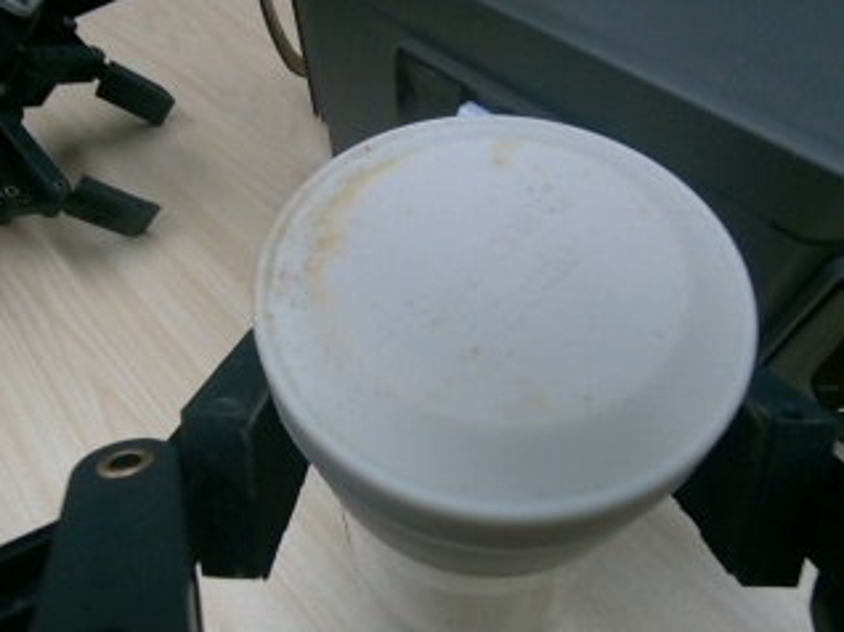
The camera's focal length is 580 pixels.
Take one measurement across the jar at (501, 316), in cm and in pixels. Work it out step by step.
Real span: about 6.0 cm
Edge pixels: (414, 124), (602, 538)
Span in pixels = sqrt((602 - 414)^2 + (538 - 124)^2) = 455 px
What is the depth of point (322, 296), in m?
0.069
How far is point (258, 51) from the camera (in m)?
0.412
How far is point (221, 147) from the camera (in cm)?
35.5
